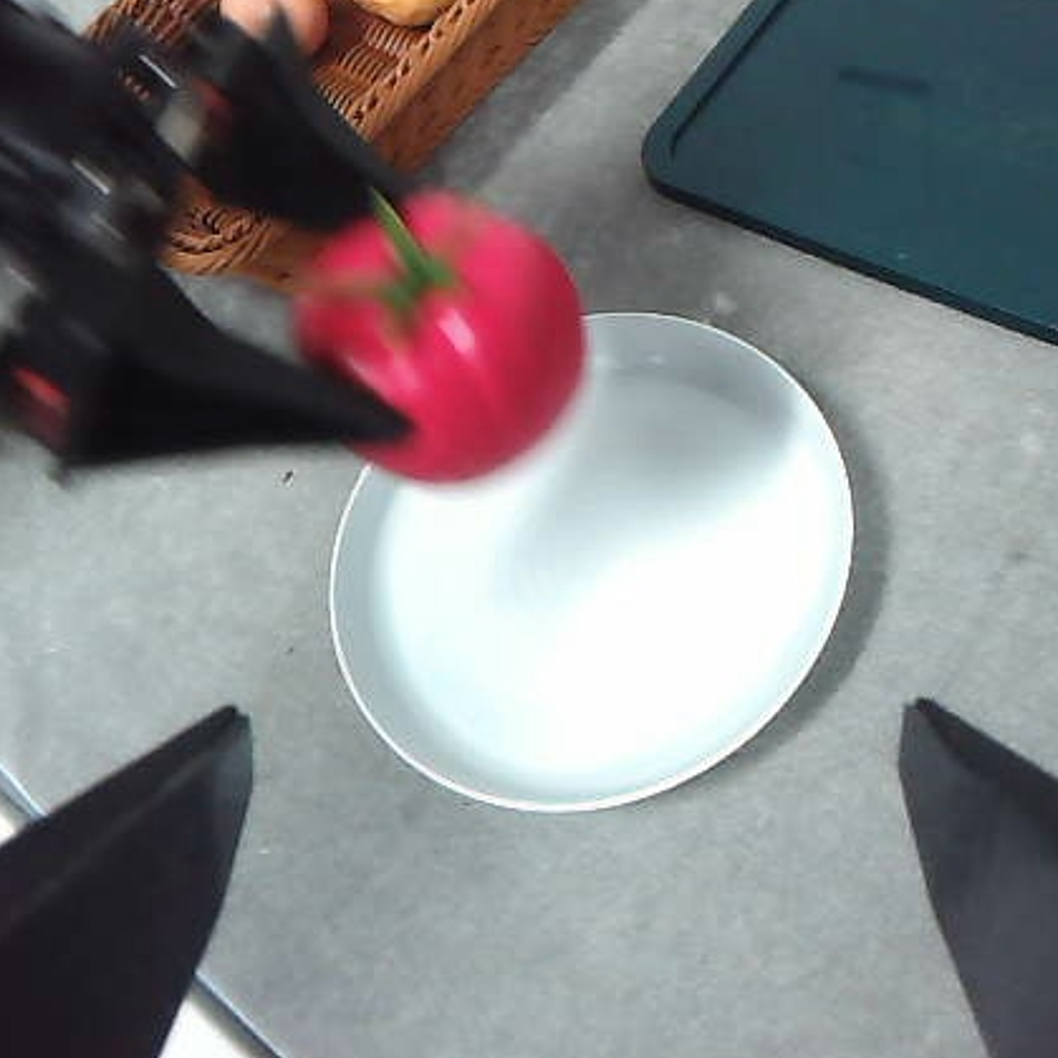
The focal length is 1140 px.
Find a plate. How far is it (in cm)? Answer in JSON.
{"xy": [607, 597], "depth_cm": 38.9}
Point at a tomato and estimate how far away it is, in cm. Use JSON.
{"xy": [455, 344], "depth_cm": 26.0}
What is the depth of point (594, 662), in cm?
37.9
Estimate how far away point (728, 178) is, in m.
0.46
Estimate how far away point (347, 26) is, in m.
0.57
